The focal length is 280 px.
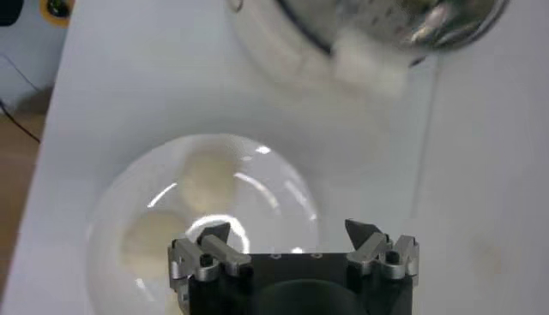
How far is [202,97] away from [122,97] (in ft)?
0.326

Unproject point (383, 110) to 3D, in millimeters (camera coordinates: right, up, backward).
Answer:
(192, 93, -505)

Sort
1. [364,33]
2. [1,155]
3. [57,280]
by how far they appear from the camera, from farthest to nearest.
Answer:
1. [1,155]
2. [57,280]
3. [364,33]

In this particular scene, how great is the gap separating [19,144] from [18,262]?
0.881m

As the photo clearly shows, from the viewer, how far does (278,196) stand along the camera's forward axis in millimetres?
425

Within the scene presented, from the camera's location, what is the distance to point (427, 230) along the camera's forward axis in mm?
509

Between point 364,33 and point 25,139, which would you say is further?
point 25,139

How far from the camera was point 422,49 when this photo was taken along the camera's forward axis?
264 mm

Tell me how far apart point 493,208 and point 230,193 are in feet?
1.288

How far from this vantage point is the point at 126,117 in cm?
35.8

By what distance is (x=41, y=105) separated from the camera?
81.4 cm

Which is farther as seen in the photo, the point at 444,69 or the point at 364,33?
the point at 444,69

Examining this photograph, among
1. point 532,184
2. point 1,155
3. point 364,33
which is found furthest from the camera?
point 1,155

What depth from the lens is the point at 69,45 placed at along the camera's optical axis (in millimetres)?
334

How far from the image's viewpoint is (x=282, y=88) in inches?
17.11

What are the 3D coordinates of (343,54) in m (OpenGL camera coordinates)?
(0.059, 0.095, -0.247)

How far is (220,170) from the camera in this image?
0.394 m

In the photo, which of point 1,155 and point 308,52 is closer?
point 308,52

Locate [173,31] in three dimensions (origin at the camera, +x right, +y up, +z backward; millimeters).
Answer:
(-138, 176, -376)

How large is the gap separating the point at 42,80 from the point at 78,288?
670 millimetres

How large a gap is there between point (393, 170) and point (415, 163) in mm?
56

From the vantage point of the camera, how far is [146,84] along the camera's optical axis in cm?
36.6

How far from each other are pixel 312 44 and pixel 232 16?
161 mm
